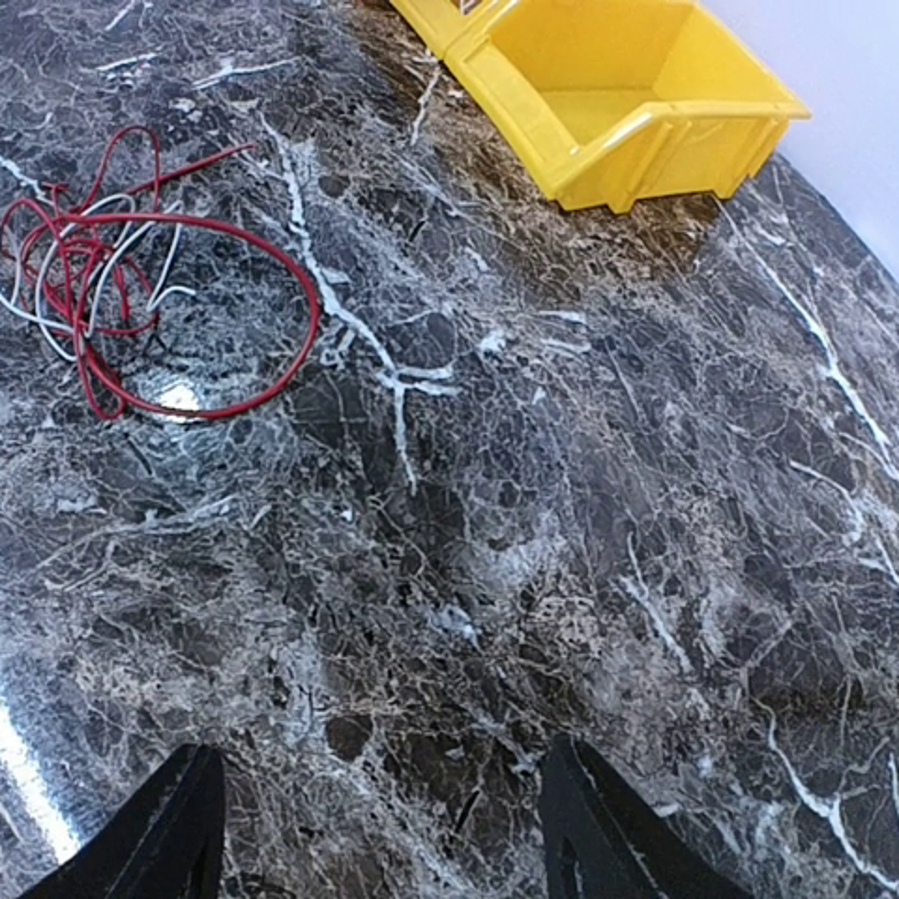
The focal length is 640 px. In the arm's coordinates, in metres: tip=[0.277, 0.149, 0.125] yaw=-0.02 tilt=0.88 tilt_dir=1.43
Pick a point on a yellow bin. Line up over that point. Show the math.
Yellow bin: at (568, 98)
Where the gripper would land: (334, 749)
Offset right in the picture ~ 0.134 m
Offset up in the picture ~ 0.357 m
Picture right, in the arm's axes = (cos(yaw), sin(yaw)) = (cos(-0.02), sin(-0.02)) = (1.000, -0.020)
Picture up, in the arm's axes = (-sin(yaw), cos(yaw)) = (0.020, 1.000)
Move = offset right * picture right + offset up * picture up = 0.134 * (1.000, -0.020) + 0.357 * (0.020, 1.000) = (0.141, 0.354) m
Goal = tip + move = (0.277, 0.149) + (0.141, 0.354) = (0.418, 0.503) m
Distance to move = sqrt(0.141**2 + 0.354**2) = 0.381 m
Lined up already (within 0.02 m)? 0.381 >= 0.02, so no
